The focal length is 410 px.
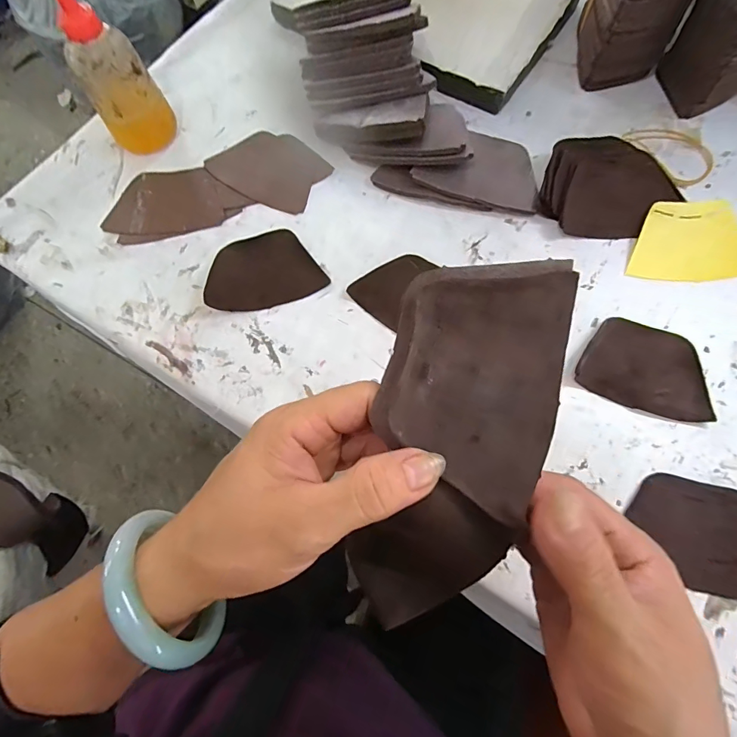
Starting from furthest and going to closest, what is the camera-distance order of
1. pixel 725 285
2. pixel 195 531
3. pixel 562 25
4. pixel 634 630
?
pixel 562 25 → pixel 725 285 → pixel 195 531 → pixel 634 630

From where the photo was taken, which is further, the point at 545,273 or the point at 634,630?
the point at 545,273

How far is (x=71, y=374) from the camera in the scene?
113.1cm

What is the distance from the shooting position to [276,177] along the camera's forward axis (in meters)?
0.416

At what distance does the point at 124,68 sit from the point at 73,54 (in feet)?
0.123

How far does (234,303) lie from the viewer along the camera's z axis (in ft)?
1.202

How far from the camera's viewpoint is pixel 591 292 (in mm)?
359

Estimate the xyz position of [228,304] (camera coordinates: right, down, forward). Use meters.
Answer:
(-0.124, -0.057, 0.364)

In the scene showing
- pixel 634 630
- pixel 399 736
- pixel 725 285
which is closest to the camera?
pixel 634 630

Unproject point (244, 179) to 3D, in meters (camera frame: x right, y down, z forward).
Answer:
(-0.124, -0.190, 0.415)

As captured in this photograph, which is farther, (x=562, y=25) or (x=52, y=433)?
(x=52, y=433)

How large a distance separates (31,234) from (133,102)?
0.163m

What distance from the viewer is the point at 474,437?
6.79 inches

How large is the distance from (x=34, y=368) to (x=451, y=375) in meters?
1.353

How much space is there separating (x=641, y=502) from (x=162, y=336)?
0.406 meters

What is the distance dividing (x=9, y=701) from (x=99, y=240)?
360 mm

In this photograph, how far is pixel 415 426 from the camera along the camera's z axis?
168 millimetres

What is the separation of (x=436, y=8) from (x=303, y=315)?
0.392 meters

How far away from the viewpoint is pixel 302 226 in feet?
1.296

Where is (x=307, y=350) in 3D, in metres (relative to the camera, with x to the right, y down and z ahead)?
(-0.052, -0.015, 0.356)

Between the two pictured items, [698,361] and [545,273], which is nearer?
[545,273]

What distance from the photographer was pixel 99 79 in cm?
36.1

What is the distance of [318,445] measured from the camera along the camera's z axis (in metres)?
0.176
